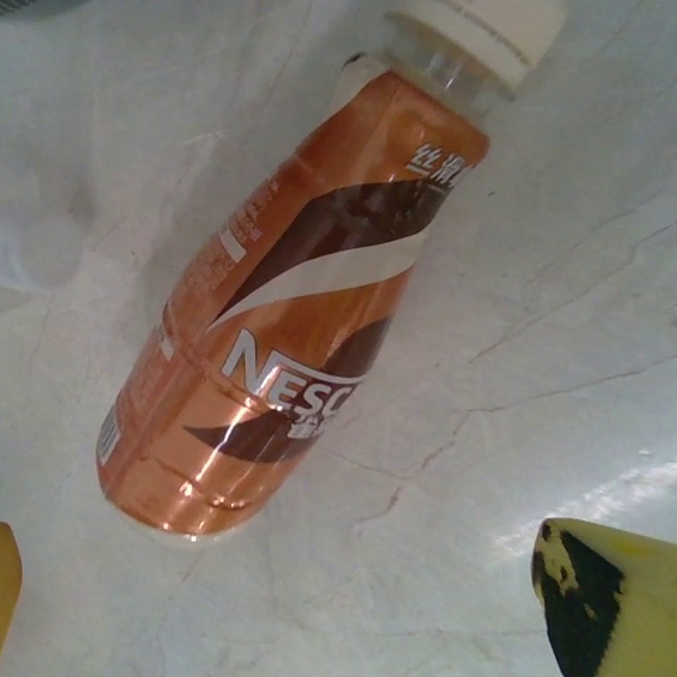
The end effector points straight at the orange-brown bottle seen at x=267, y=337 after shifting 0.001 meters left and 0.017 meters up.
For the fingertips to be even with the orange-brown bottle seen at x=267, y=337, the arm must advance 0.045 meters.
